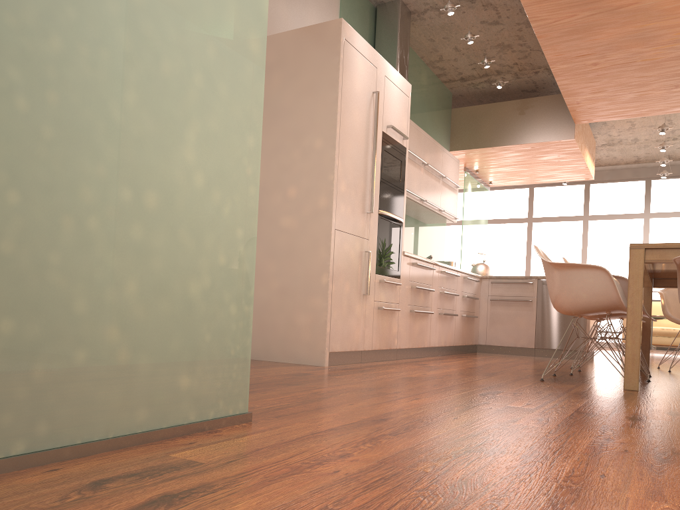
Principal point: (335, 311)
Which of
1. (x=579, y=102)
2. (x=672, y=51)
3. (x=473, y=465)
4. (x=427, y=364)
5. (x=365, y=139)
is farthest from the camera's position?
(x=579, y=102)

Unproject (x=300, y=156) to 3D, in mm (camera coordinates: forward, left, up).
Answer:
(3947, 237, 1047)

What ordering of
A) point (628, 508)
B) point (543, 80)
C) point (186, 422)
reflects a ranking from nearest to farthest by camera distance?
point (628, 508) → point (186, 422) → point (543, 80)

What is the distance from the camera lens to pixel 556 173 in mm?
8679

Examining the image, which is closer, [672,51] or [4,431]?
[4,431]

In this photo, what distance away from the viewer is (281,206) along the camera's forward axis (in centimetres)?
401

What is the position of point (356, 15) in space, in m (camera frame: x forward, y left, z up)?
(5.45, -0.19, 2.75)

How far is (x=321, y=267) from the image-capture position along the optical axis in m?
3.84

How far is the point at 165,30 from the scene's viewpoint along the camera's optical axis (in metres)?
1.40

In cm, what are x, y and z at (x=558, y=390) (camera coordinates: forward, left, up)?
(303, -115, -41)

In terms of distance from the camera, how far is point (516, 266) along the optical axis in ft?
38.3

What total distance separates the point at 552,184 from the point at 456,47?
5662 mm

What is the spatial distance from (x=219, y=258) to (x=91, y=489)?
2.43 feet

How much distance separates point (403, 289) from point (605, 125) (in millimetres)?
5853

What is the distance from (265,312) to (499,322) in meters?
3.57

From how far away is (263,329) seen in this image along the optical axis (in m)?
4.05

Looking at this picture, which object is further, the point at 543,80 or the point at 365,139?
the point at 543,80

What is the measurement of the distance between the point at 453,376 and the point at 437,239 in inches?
168

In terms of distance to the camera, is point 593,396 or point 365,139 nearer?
point 593,396

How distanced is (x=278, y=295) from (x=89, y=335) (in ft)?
9.07

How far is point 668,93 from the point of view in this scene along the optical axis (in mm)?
6016

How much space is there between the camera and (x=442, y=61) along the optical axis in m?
6.89

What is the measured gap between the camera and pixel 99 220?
1.26m
